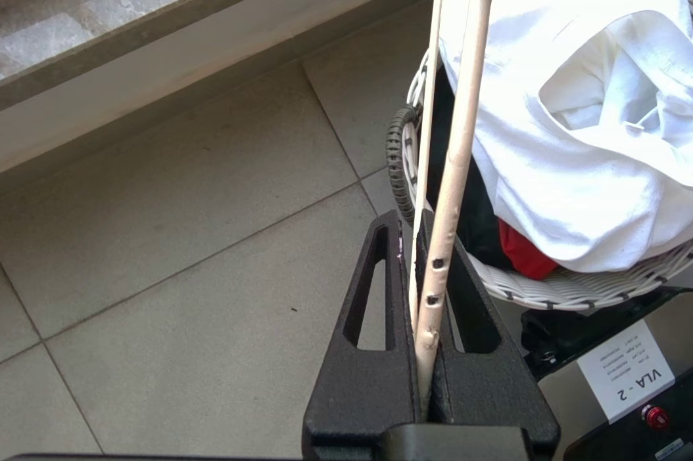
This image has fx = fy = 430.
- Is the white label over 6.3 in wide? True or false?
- false
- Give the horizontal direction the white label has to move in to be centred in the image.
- left
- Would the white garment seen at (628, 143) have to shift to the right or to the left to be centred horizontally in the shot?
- left
